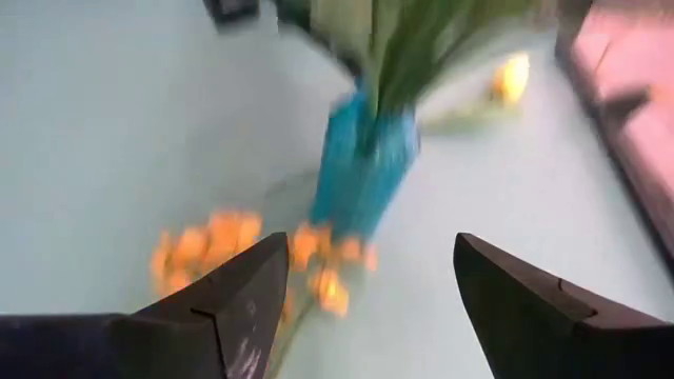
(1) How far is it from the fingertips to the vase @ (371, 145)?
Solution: 9.3 centimetres.
